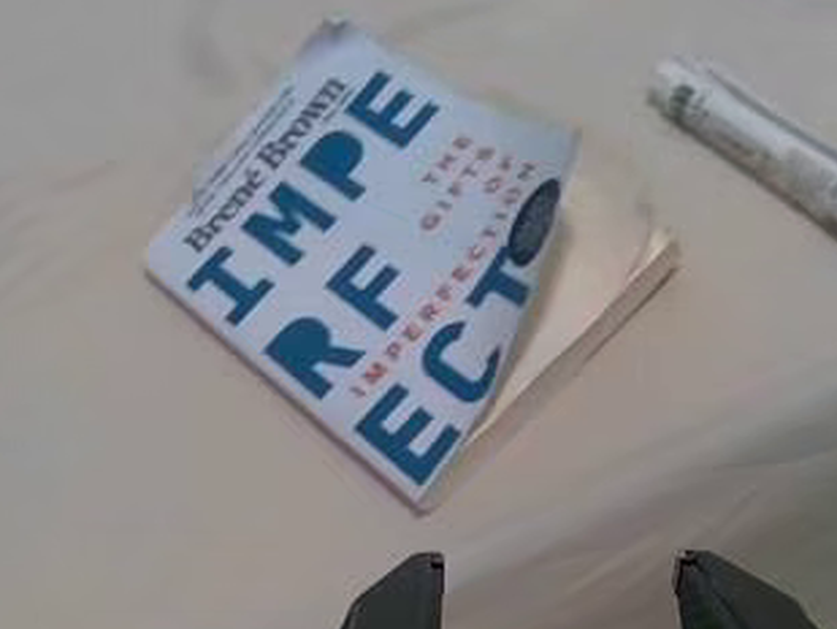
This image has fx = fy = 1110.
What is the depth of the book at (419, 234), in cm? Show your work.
Real size ≈ 14.8 cm
Edge pixels: (281, 392), (522, 117)
Apparent size = √((522 - 281)² + (392 - 117)²) = 366 px
Depth = focal length · real size / apparent size = 1110 · 14.8 / 366 = 44.9 cm
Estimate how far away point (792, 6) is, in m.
0.493
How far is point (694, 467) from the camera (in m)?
0.395
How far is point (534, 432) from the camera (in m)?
0.404
